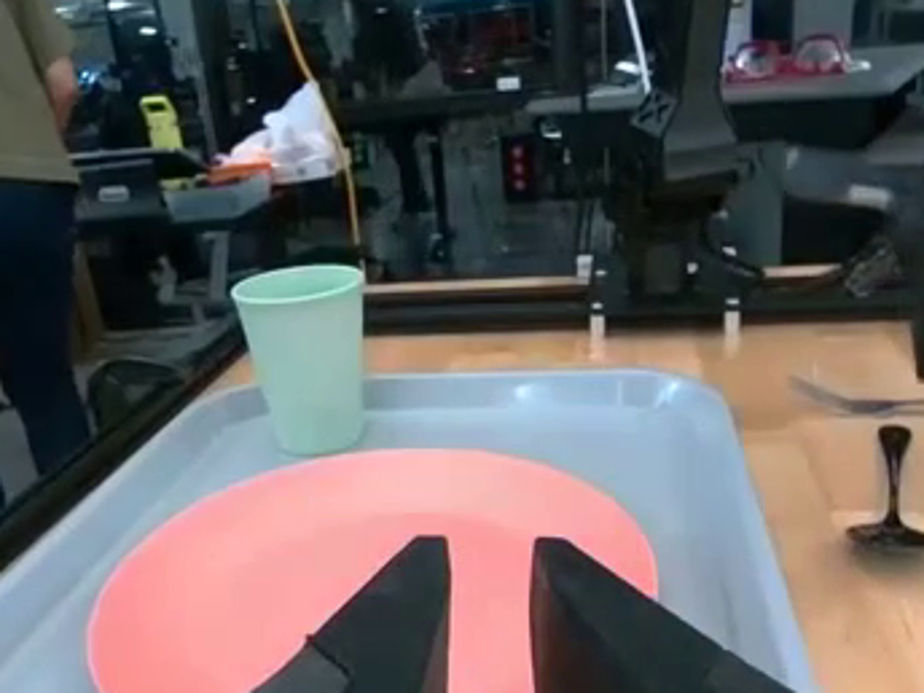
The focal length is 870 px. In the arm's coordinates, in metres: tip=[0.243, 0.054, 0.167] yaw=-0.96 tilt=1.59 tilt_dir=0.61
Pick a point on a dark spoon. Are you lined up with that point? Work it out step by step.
Dark spoon: pixel (887, 535)
Spot straight below the gripper: below the image
Error right in the image ~ 0.204 m
Error up in the image ~ 0.272 m
Image right, in the arm's axes = (cos(yaw), sin(yaw)) = (cos(-0.96), sin(-0.96)) = (0.574, -0.819)
Image up, in the arm's axes = (-sin(yaw), cos(yaw)) = (0.819, 0.574)
Move = error right * image right + error up * image up = 0.204 * (0.574, -0.819) + 0.272 * (0.819, 0.574) = (0.340, -0.011) m
New position = tip + move = (0.243, 0.054) + (0.340, -0.011) = (0.583, 0.043) m
Length of the move = sqrt(0.340**2 + (-0.011)**2) = 0.340 m
Lined up (within 0.02 m)? 0.340 >= 0.02, so no
